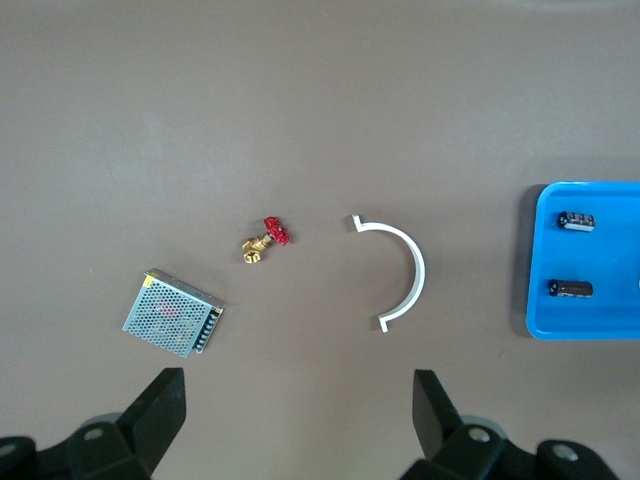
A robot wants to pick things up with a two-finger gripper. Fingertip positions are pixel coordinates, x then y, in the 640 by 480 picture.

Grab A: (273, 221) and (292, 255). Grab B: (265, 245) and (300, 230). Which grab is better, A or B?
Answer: B

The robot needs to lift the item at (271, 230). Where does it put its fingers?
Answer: [[267, 236], [287, 222]]

